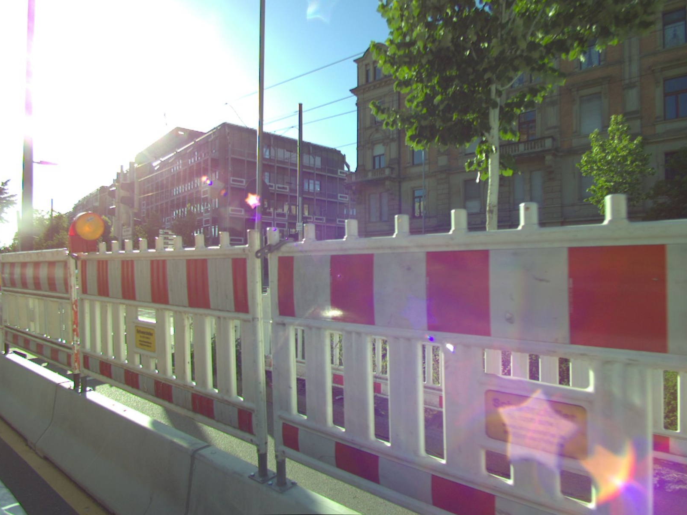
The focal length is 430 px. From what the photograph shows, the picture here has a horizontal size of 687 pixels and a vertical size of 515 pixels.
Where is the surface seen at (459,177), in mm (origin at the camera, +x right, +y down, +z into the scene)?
(8182, -5565, 31028)

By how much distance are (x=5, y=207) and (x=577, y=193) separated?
1207 inches

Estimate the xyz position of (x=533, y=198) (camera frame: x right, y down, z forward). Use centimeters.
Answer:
(1205, -370, 2819)

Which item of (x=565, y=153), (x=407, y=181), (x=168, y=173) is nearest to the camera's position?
(x=565, y=153)

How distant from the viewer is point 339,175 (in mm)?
71824

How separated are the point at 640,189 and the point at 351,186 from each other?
80.6 feet

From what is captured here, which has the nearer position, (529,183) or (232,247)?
(232,247)

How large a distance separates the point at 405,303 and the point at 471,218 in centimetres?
1692

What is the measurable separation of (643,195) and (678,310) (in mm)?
2991

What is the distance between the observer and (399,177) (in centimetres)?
3371

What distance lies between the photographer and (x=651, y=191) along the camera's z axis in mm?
11816

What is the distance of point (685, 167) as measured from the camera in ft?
64.5

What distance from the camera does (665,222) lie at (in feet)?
78.6

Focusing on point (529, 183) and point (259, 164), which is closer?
point (259, 164)

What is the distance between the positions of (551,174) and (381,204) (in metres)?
12.6

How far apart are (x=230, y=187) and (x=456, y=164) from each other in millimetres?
35688

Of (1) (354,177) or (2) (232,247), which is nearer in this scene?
(2) (232,247)

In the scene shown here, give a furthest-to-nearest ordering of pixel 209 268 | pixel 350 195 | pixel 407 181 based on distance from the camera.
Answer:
pixel 209 268, pixel 350 195, pixel 407 181

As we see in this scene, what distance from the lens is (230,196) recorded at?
59.5 metres

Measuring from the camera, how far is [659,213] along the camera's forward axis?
806 inches

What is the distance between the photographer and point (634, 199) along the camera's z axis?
12055 mm

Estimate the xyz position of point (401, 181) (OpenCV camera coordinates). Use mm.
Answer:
(4507, -5742, 33718)

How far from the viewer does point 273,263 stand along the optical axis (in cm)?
6427
